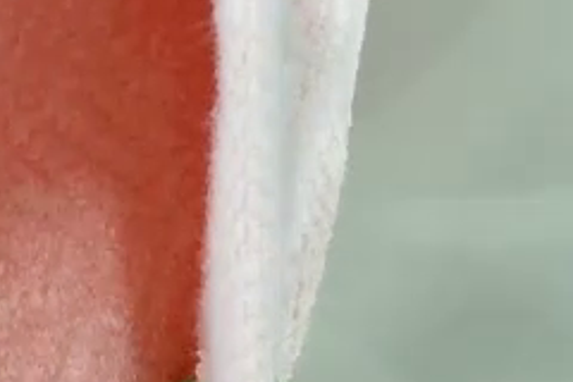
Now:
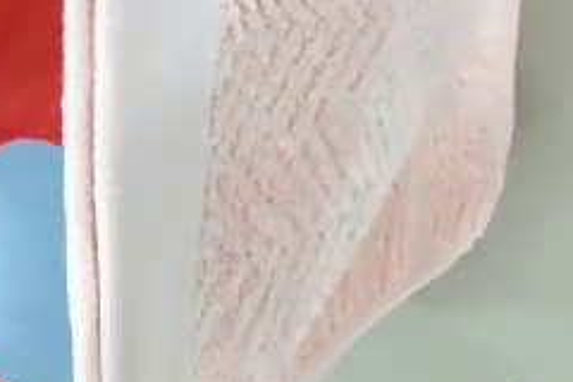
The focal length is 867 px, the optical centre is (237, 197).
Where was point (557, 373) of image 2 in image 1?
out of view
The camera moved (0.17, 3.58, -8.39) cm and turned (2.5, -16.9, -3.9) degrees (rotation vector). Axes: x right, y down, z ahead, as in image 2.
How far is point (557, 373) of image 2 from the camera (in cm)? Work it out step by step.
Match in image 1: out of view, so can't triangulate
Depth ≈ 54.6 cm
